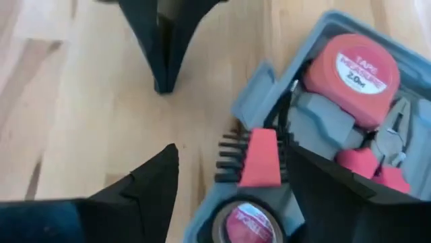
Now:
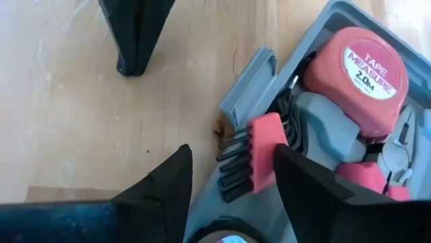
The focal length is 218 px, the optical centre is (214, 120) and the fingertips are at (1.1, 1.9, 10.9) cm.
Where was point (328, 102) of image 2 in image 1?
[325, 99]
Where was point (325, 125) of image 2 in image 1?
[323, 120]
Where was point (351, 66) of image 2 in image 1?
[343, 68]
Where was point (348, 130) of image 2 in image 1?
[344, 122]
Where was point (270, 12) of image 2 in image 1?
[274, 26]
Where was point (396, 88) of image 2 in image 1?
[386, 83]
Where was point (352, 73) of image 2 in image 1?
[343, 74]
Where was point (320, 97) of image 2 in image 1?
[318, 96]
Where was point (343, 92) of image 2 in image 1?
[336, 91]
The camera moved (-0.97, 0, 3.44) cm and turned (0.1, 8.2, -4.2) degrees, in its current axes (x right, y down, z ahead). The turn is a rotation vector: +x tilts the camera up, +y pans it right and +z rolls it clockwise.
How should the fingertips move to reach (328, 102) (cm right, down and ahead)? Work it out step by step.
In image 1: (325, 99)
Lens distortion: small
Without the rotation = (325, 99) rotated by (-0.1, -8.2, 4.2) degrees = (289, 107)
Shift in x = 289 - 328 = -39 px
Pixels from centre = 289 - 214 = 75 px
Depth = (focal length * move right - pixels from centre * move ahead) / shift = (218 * (-0.97) - 75 * 3.44) / (-39) = (-211.46 - 258) / (-39) = -469.46 / (-39) = 12.0 cm
Right of the camera = (x - centre x) * depth / focal length = (328 - 214) * 12.0 / 218 = 6.3 cm
Down from the camera = (y - centre y) * depth / focal length = (102 - 120) * 12.0 / 218 = -1.0 cm
Offset = (right, down, depth) - fingertips = (6.3, -1.0, 12.0) - (1.1, 1.9, 10.9) = (5.2, -2.9, 1.1) cm
Between the fingers? no
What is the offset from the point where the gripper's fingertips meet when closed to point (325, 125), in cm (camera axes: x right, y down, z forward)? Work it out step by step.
In image 1: (323, 120)
Lens distortion: small
Without the rotation = (323, 120) rotated by (-0.1, -8.2, 4.2) degrees = (286, 127)
Shift in x = 286 - 325 = -39 px
Pixels from centre = 286 - 214 = 72 px
Depth = (focal length * move right - pixels from centre * move ahead) / shift = (218 * (-0.97) - 72 * 3.44) / (-39) = (-211.46 - 247.68) / (-39) = -459.14 / (-39) = 11.8 cm
Right of the camera = (x - centre x) * depth / focal length = (325 - 214) * 11.8 / 218 = 6.0 cm
Down from the camera = (y - centre y) * depth / focal length = (125 - 120) * 11.8 / 218 = 0.3 cm
Offset = (right, down, depth) - fingertips = (6.0, 0.3, 11.8) - (1.1, 1.9, 10.9) = (4.9, -1.6, 0.9) cm
Between the fingers? maybe
